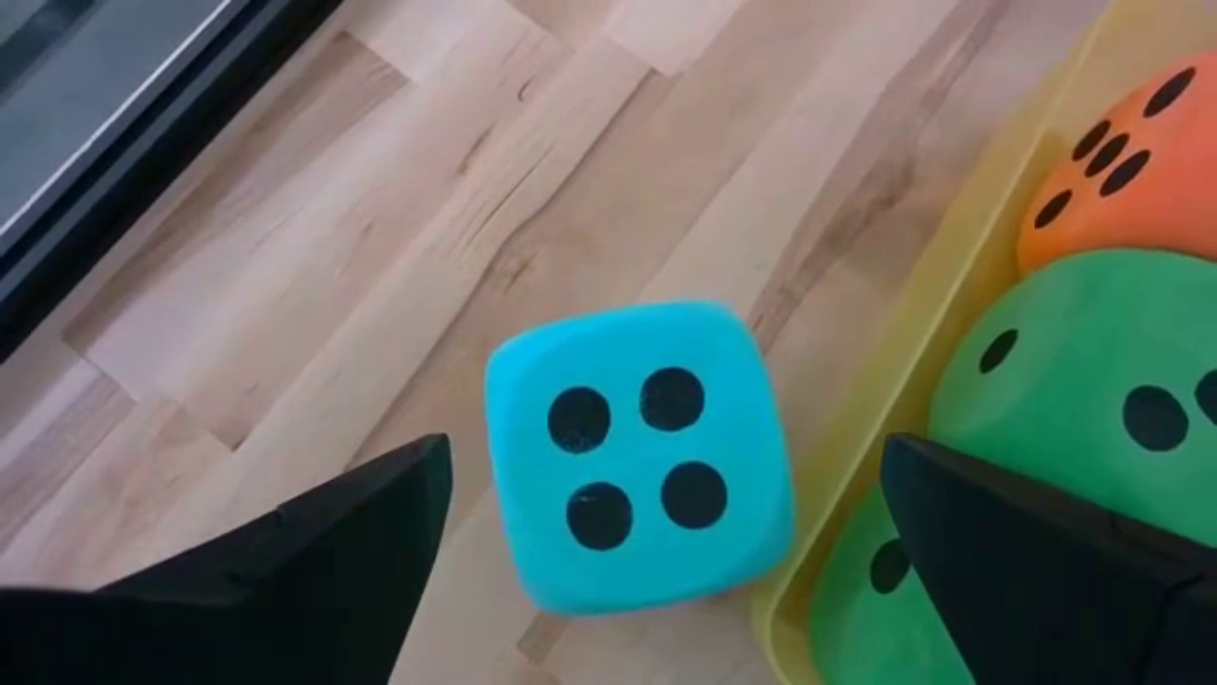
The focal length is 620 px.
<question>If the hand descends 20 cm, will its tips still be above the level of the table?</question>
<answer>no</answer>
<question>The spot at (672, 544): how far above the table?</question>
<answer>8.0 cm</answer>
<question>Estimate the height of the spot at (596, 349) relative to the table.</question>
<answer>8.0 cm</answer>
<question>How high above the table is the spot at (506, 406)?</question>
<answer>7.9 cm</answer>
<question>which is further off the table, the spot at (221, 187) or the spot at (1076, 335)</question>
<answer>the spot at (1076, 335)</answer>
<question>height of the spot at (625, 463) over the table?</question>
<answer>8.0 cm</answer>
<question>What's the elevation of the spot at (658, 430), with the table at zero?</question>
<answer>8.0 cm</answer>
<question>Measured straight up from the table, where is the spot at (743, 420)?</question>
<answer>8.0 cm</answer>
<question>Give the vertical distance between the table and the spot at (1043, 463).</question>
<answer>7.3 cm</answer>
